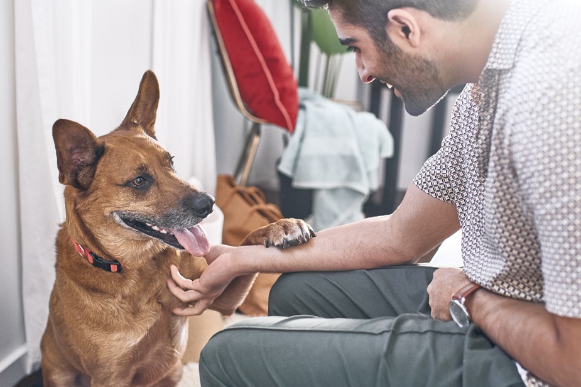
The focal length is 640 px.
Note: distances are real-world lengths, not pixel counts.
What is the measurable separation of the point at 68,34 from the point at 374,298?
105 centimetres

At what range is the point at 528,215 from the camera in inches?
34.8

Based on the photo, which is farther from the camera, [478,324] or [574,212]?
[478,324]

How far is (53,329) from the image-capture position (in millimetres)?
1538

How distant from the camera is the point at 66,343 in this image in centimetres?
146

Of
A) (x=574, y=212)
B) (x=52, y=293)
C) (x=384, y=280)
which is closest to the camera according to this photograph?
(x=574, y=212)

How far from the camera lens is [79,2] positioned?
174 centimetres

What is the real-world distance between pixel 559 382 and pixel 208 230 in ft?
4.65

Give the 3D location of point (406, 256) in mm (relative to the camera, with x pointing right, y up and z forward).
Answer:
(239, -130, 1319)

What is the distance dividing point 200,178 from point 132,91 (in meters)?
0.59

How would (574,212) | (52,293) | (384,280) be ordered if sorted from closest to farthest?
(574,212) < (384,280) < (52,293)

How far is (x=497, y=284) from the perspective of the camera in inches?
39.1

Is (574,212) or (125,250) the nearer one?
(574,212)

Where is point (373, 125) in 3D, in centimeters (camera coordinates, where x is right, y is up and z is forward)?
(41, 33, 312)

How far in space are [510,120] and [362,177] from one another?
215 centimetres

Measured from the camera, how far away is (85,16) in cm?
177

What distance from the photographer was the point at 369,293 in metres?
1.28

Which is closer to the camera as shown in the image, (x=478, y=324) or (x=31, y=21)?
(x=478, y=324)

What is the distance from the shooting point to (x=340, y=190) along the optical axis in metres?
3.03

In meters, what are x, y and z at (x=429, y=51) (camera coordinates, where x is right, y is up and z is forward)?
(0.23, 0.23, 1.03)

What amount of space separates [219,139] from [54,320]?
2356mm

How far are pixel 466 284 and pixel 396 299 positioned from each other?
215 mm

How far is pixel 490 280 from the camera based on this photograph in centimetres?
100
